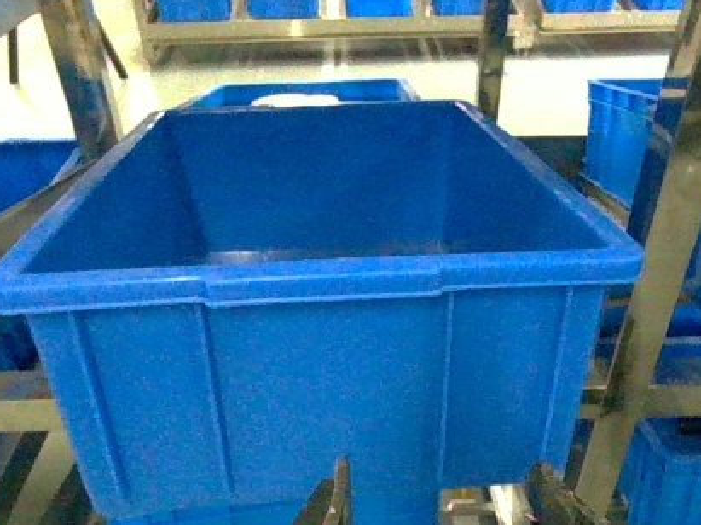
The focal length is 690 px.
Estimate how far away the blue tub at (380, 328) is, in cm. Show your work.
Actual size ≈ 33.0 cm
Edge pixels: (2, 261), (585, 365)
Apparent size = √((585 − 2)² + (365 − 261)²) = 592 px
Depth = focal length × actual size ÷ apparent size = 690 × 33.0 ÷ 592 = 38.5 cm
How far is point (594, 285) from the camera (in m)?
0.373
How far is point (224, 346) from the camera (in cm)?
36.9
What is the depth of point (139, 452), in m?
0.406
